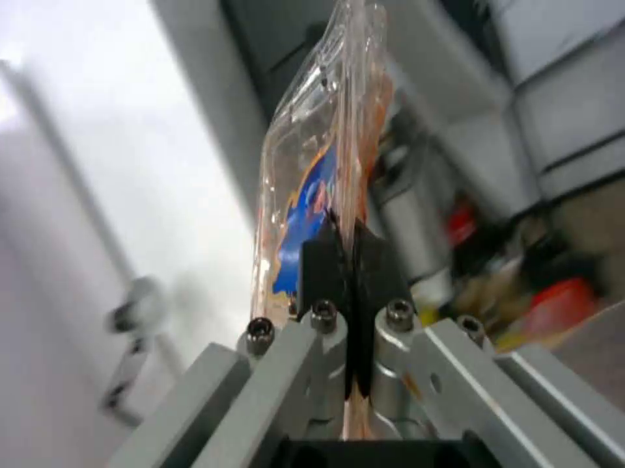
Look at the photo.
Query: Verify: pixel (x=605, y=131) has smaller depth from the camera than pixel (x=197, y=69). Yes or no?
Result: no
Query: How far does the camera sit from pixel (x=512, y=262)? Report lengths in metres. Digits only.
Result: 2.06
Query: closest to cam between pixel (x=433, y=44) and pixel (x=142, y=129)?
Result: pixel (x=142, y=129)
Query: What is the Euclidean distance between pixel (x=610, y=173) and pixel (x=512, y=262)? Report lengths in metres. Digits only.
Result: 1.04
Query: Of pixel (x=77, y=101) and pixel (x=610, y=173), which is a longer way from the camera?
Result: pixel (x=610, y=173)
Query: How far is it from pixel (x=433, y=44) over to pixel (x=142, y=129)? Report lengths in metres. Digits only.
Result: 1.08
